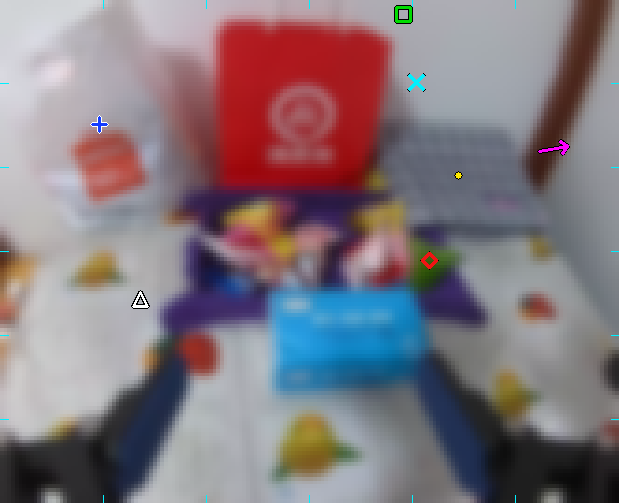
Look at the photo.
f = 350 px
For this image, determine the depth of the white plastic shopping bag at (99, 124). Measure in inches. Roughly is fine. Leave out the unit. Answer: 14
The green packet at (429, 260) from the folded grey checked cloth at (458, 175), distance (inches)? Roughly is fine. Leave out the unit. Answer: 10
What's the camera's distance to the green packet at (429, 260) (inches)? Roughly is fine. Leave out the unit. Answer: 16
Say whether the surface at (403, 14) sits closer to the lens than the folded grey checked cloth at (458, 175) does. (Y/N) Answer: Y
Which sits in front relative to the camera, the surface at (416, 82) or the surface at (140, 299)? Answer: surface at (140, 299)
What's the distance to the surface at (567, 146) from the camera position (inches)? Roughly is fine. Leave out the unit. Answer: 24
